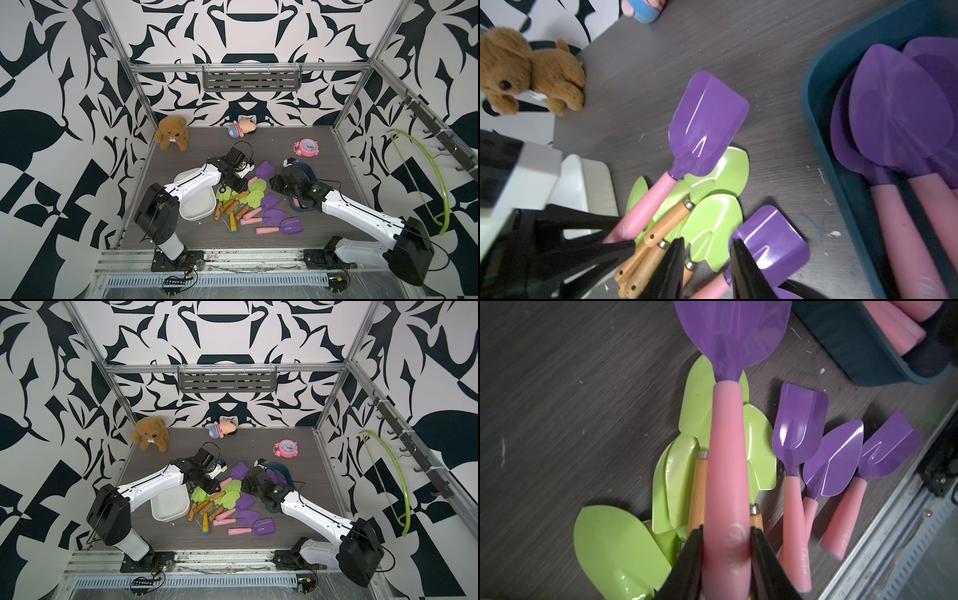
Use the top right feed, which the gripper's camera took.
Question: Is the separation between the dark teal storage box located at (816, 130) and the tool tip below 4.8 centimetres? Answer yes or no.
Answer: no

